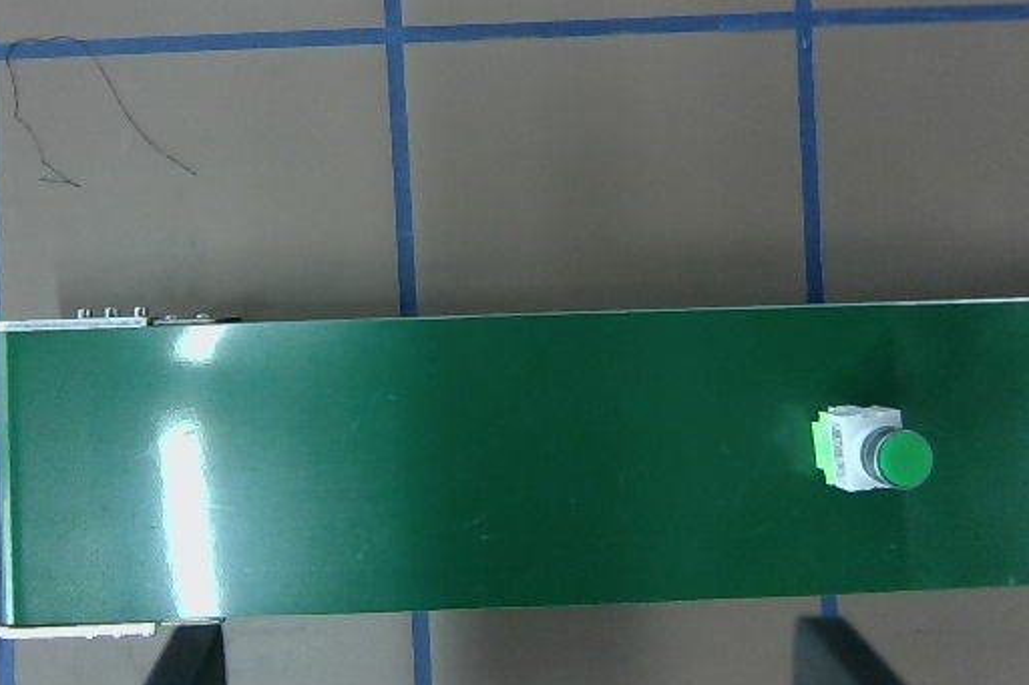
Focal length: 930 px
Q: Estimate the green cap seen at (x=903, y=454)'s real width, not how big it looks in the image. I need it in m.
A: 0.026 m
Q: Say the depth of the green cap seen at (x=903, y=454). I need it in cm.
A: 42.8 cm
